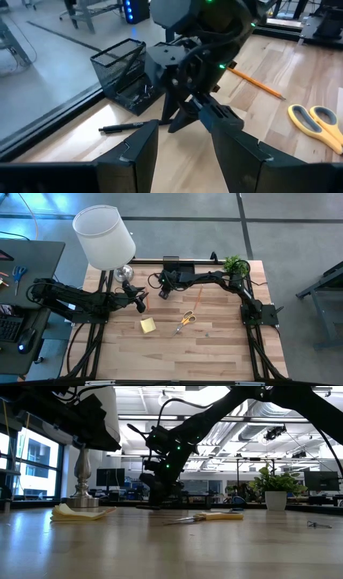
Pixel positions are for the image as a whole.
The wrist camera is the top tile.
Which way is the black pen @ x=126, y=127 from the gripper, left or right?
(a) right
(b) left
b
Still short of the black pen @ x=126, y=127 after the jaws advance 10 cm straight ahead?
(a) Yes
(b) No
a
